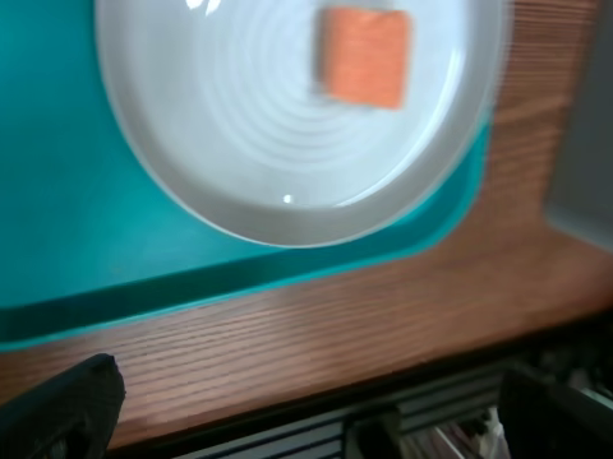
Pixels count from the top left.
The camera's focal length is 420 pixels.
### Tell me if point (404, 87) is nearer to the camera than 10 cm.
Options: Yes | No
No

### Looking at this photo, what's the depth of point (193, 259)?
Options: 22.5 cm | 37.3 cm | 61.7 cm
22.5 cm

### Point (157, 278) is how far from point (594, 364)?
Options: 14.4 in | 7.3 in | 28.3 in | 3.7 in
14.4 in

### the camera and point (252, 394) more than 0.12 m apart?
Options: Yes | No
Yes

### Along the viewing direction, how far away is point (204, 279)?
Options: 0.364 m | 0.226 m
0.226 m

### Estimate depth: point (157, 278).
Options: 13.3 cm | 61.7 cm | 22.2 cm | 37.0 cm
22.2 cm

